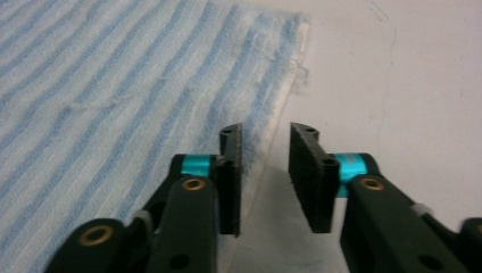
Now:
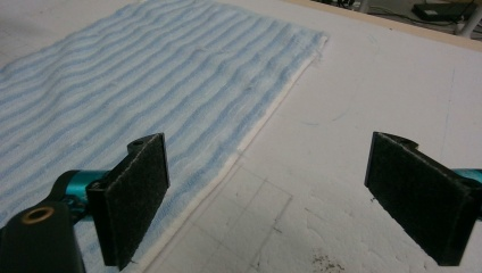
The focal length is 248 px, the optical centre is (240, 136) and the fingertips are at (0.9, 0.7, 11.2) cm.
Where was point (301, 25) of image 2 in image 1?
[258, 4]
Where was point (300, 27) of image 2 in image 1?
[257, 9]
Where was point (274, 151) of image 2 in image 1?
out of view
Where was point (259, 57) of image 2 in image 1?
[191, 95]
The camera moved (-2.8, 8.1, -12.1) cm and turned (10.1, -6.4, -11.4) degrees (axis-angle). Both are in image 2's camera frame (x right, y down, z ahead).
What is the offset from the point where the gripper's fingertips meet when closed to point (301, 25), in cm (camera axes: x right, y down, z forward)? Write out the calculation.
Same point in image 1: (258, 4)
Lens distortion: small
With the camera's turn undone = (258, 4) rotated by (-10.1, 6.4, 11.4) degrees = (304, 62)
Shift in y = 62 − 25 = 37 px
Pixels from centre = 62 − 136 = -74 px
Depth = (focal length × move down − pixels from centre × move ahead) / shift = (248 × 8.1 − (-74) × (-12.1)) / 37 = (2008.8 − 895.4) / 37 = 1113.4 / 37 = 30.1 cm
Right of the camera = (x − centre x) × depth / focal length = (301 − 240) × 30.1 / 248 = 7.4 cm
Down from the camera = (y − centre y) × depth / focal length = (25 − 136) × 30.1 / 248 = -13.5 cm
Offset = (right, down, depth) − fingertips = (7.4, -13.5, 30.1) − (0.9, 0.7, 11.2) = (6.5, -14.2, 18.9) cm
Between the fingers? no
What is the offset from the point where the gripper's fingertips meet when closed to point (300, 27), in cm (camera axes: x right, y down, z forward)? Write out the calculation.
Same point in image 1: (257, 9)
Lens distortion: small
With the camera's turn undone = (257, 9) rotated by (-10.1, 6.4, 11.4) degrees = (302, 66)
Shift in y = 66 − 27 = 39 px
Pixels from centre = 66 − 136 = -70 px
Depth = (focal length × move down − pixels from centre × move ahead) / shift = (248 × 8.1 − (-70) × (-12.1)) / 39 = (2008.8 − 847) / 39 = 1161.8 / 39 = 29.8 cm
Right of the camera = (x − centre x) × depth / focal length = (300 − 240) × 29.8 / 248 = 7.2 cm
Down from the camera = (y − centre y) × depth / focal length = (27 − 136) × 29.8 / 248 = -13.1 cm
Offset = (right, down, depth) − fingertips = (7.2, -13.1, 29.8) − (0.9, 0.7, 11.2) = (6.3, -13.8, 18.6) cm
Between the fingers? no
